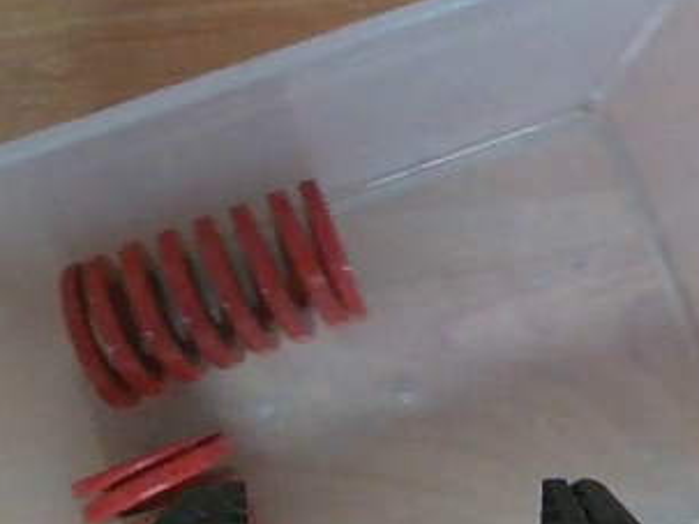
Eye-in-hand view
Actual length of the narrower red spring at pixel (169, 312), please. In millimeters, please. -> 51 mm
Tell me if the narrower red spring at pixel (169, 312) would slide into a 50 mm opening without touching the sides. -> Yep
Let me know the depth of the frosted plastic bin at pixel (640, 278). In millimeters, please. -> 194 mm
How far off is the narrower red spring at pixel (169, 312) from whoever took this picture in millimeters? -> 167 mm
